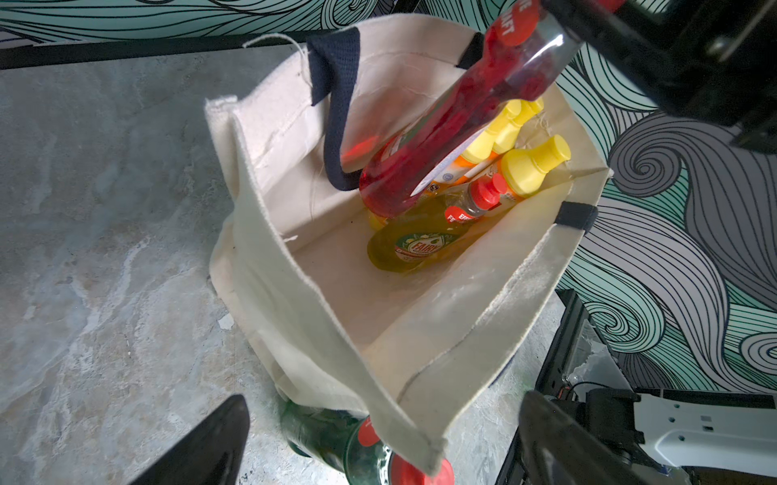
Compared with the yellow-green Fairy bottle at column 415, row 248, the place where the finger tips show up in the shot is lower.
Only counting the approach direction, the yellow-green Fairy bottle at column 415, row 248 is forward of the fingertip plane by 24.1 centimeters.
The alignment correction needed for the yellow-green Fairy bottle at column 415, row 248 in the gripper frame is 4.0 centimeters right and 6.7 centimeters down.
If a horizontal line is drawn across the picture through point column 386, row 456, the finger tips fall above it.
